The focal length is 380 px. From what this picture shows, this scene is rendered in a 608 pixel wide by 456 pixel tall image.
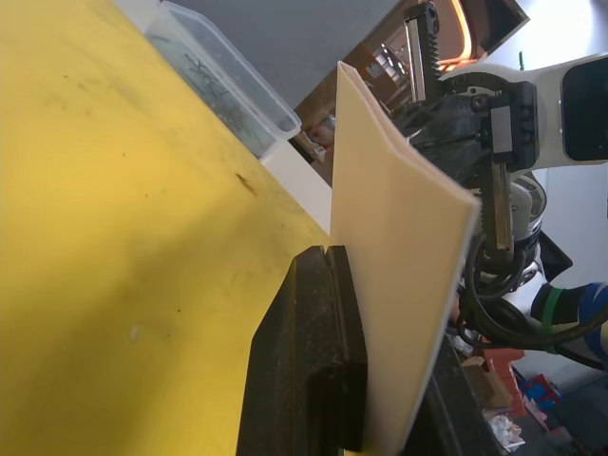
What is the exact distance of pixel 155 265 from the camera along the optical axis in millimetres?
210

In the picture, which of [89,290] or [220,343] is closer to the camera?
[89,290]

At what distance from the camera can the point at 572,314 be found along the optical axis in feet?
1.029

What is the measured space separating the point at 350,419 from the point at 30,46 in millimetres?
313

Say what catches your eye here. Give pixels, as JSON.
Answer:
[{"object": "matchbox", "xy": [399, 286]}]

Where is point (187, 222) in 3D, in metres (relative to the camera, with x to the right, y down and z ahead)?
(-0.082, -0.004, 0.259)

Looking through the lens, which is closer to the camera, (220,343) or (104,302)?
(104,302)

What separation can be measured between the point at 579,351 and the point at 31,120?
422mm

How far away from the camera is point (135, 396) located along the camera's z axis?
0.507 feet

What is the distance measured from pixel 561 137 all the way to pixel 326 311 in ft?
0.520

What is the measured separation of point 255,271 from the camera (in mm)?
285

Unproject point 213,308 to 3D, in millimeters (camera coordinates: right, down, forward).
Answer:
(-55, 47, 224)

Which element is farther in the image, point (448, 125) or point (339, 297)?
point (448, 125)

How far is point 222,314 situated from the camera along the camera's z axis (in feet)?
0.742

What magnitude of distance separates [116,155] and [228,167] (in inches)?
5.25

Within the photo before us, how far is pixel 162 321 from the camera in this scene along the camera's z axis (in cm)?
19.0

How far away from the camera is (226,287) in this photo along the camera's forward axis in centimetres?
24.6

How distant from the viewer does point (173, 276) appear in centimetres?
21.6
